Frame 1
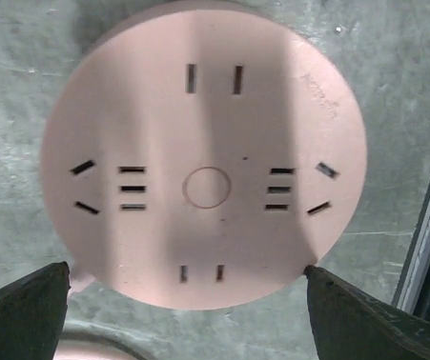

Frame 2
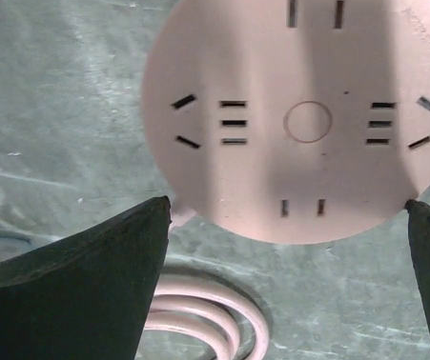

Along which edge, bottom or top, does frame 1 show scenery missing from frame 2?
top

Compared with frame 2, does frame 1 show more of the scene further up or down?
up

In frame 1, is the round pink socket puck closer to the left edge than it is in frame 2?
yes

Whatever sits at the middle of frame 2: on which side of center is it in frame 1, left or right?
left

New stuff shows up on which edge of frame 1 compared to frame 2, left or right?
right

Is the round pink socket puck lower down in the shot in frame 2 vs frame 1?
no

